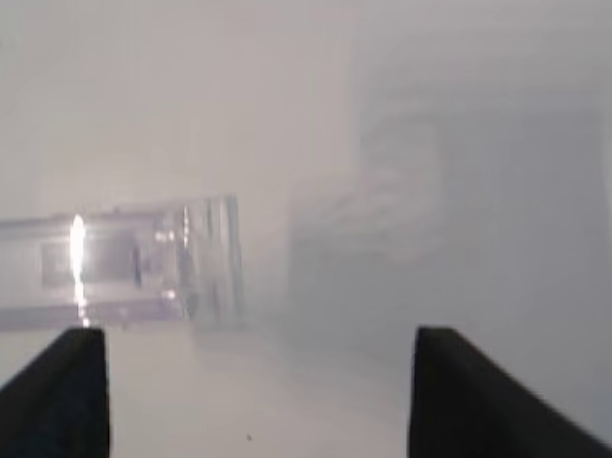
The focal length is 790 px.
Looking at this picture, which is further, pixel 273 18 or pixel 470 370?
pixel 273 18

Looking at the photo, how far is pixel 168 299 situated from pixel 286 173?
55mm

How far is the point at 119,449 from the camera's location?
0.256 meters

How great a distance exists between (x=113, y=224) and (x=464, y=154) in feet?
0.368

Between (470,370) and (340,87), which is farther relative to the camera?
(340,87)

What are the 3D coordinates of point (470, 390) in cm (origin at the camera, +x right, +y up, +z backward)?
(2.0, -2.0, -9.8)

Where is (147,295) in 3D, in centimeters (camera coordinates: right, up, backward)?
(-5.0, -2.1, -25.2)

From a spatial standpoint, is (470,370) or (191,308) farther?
(191,308)

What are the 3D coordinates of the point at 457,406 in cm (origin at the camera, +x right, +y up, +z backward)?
(1.9, -2.2, -9.9)

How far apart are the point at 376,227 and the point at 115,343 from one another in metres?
0.091

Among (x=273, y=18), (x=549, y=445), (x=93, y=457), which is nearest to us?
(x=549, y=445)

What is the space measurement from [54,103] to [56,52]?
0.016 meters

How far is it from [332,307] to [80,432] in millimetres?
155

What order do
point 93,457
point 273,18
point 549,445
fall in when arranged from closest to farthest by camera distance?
point 549,445 → point 93,457 → point 273,18

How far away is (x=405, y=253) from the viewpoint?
0.253 meters

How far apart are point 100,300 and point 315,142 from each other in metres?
0.085

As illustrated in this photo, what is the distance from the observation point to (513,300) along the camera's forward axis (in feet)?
0.838

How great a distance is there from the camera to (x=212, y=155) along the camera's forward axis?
24.9cm

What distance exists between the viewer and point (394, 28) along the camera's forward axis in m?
0.247

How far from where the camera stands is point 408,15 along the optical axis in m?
0.247

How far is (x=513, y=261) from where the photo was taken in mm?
254

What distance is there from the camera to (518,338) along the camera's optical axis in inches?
10.09

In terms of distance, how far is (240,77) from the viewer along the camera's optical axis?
24.7cm
